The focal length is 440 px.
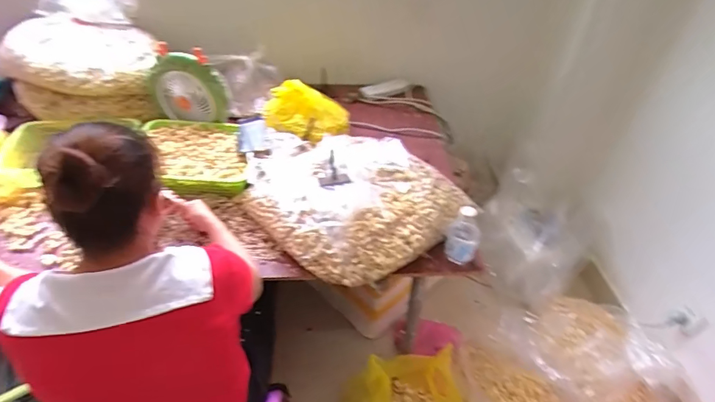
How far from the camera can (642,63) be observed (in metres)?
1.35

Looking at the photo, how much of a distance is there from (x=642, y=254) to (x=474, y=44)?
856mm

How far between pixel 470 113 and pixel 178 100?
981 mm

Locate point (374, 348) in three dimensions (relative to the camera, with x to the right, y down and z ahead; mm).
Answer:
(54, 471, 1402)

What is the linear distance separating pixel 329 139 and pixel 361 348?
0.70 m

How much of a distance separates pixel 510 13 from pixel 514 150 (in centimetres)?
47.7

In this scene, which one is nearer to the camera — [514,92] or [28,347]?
[28,347]

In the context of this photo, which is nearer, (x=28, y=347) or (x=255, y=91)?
(x=28, y=347)

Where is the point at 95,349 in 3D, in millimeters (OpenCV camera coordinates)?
(-382, 218, 640)

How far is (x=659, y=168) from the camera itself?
1374mm

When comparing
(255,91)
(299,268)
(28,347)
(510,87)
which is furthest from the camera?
(510,87)

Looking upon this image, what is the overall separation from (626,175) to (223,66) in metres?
1.35

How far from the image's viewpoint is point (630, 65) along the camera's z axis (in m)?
1.35

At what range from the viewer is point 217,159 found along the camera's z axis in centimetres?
110.5

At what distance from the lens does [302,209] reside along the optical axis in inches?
40.17

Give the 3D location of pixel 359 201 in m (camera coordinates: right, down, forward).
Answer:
(0.005, 0.002, 1.022)

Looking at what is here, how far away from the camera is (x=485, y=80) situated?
1531 millimetres

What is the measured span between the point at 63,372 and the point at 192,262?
0.24 m

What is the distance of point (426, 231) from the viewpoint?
3.217 feet

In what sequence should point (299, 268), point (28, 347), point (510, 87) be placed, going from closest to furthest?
1. point (28, 347)
2. point (299, 268)
3. point (510, 87)

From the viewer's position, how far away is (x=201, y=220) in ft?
3.29

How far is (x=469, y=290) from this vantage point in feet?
5.06

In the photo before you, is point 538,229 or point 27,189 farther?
point 538,229
